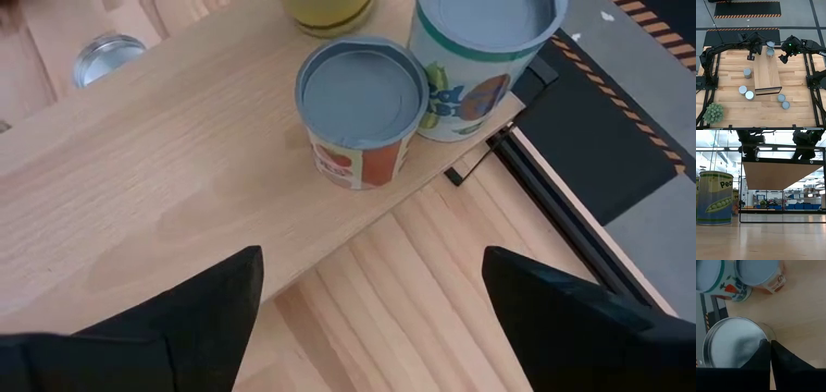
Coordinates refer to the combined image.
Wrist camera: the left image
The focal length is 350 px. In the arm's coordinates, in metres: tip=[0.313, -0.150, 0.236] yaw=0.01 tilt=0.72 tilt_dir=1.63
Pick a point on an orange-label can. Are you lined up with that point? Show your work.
Orange-label can: at (361, 110)
Spot straight below the gripper: (366, 306)
Offset right in the picture ≈ -0.004 m
Offset up in the picture ≈ 0.084 m
Picture right, in the arm's axes = (cos(yaw), sin(yaw)) = (cos(0.01), sin(0.01)) = (1.000, 0.010)
Picture up, in the arm's axes = (-sin(yaw), cos(yaw)) = (-0.010, 1.000)
Move = offset right · picture right + offset up · picture up = -0.004 · (1.000, 0.010) + 0.084 · (-0.010, 1.000) = (-0.005, 0.084) m
Goal = tip + move = (0.313, -0.150) + (-0.005, 0.084) = (0.308, -0.066) m
Length of the move = √((-0.005)² + 0.084²) = 0.084 m
Lined up (within 0.02 m)? 0.084 ≥ 0.02, so no
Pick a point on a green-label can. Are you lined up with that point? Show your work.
Green-label can: at (478, 54)
Spot straight below the gripper: (366, 306)
Offset right in the picture ≈ 0.045 m
Offset up in the picture ≈ 0.087 m
Picture right, in the arm's axes = (cos(yaw), sin(yaw)) = (cos(0.01), sin(0.01)) = (1.000, 0.010)
Picture up, in the arm's axes = (-sin(yaw), cos(yaw)) = (-0.010, 1.000)
Move = offset right · picture right + offset up · picture up = 0.045 · (1.000, 0.010) + 0.087 · (-0.010, 1.000) = (0.044, 0.087) m
Goal = tip + move = (0.313, -0.150) + (0.044, 0.087) = (0.357, -0.063) m
Length of the move = √(0.044² + 0.087²) = 0.097 m
Lined up (within 0.02 m)? 0.097 ≥ 0.02, so no
